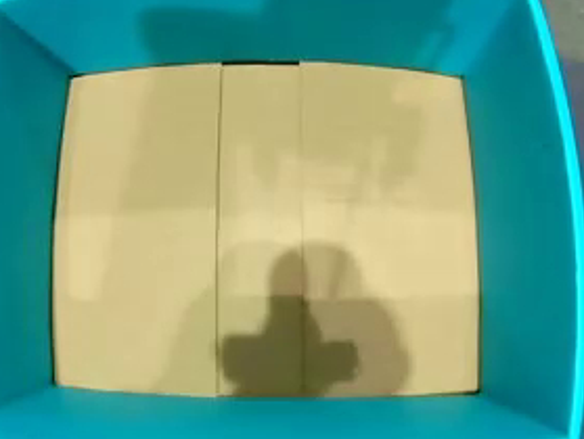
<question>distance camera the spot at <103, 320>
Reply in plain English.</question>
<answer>By my estimate, the spot at <103, 320> is 32.8 centimeters from the camera.</answer>
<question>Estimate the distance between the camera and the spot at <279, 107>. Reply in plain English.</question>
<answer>In this image, the depth of the spot at <279, 107> is roughly 36.0 centimeters.</answer>
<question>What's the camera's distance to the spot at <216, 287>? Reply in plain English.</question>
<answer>Relative to the camera, the spot at <216, 287> sits at a depth of 33.4 centimeters.</answer>
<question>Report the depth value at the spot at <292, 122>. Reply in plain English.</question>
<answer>The range from the camera to the spot at <292, 122> is 35.8 centimeters.</answer>
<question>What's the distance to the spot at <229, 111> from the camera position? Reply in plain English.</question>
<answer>By my estimate, the spot at <229, 111> is 35.9 centimeters from the camera.</answer>
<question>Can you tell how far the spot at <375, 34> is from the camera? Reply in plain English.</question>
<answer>The range from the camera to the spot at <375, 34> is 32.0 centimeters.</answer>
